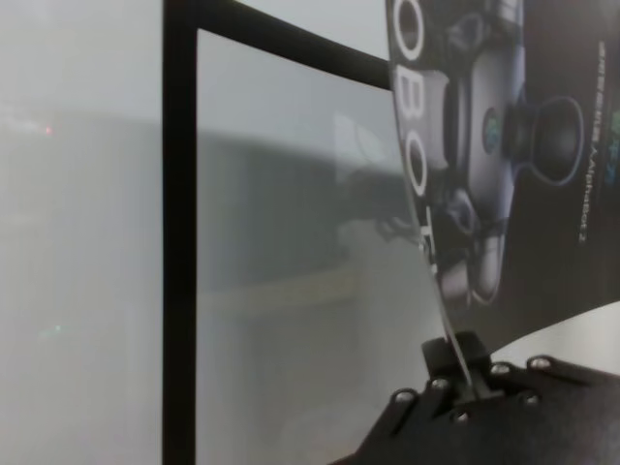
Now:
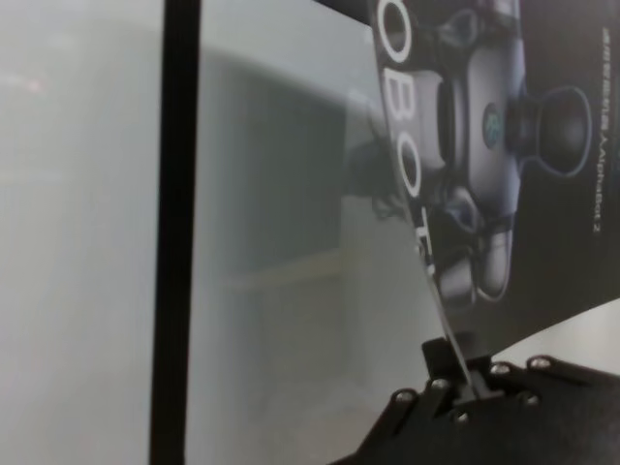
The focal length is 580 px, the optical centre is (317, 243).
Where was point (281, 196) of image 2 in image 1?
[278, 244]
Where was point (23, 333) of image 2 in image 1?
[44, 385]
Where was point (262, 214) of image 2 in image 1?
[260, 262]
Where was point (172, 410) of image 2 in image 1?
[180, 449]
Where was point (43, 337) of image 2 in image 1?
[61, 387]
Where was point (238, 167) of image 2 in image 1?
[237, 220]
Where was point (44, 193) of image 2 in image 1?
[61, 258]
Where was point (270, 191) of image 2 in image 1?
[268, 240]
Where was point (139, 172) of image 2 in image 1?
[145, 233]
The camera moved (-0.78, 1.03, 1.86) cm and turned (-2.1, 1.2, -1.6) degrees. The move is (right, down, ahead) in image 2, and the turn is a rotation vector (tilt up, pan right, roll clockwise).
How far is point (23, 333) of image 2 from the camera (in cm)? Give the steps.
Same point in image 1: (44, 385)
Lens distortion: small
Corrected for the turn = (44, 385) rotated by (2.1, -1.2, 1.6) degrees = (28, 356)
Shift in y = 356 - 333 = 23 px
Pixels from centre = 356 - 243 = 113 px
Depth = (focal length · move down - pixels from centre · move ahead) / shift = (580 · 1.03 - 113 · 1.86) / 23 = (597.4 - 210.18) / 23 = 387.22 / 23 = 16.8 cm
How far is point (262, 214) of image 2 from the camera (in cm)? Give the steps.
Same point in image 1: (260, 262)
Lens distortion: small
Corrected for the turn = (260, 262) rotated by (2.1, -1.2, 1.6) degrees = (248, 239)
Shift in y = 239 - 214 = 25 px
Pixels from centre = 239 - 243 = -4 px
Depth = (focal length · move down - pixels from centre · move ahead) / shift = (580 · 1.03 - (-4) · 1.86) / 25 = (597.4 - (-7.44)) / 25 = 604.84 / 25 = 24.2 cm
